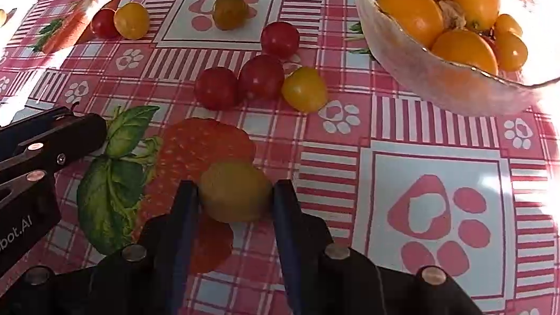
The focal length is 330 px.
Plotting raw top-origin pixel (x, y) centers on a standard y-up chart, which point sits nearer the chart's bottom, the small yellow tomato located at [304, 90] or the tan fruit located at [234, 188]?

The small yellow tomato.

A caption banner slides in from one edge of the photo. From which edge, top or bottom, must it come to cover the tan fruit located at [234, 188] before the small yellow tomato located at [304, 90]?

Bottom.

